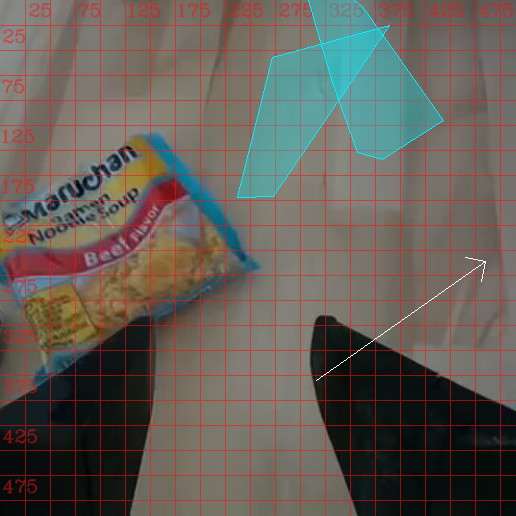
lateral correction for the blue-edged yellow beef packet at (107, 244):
left
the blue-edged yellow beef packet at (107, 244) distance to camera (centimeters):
25.8
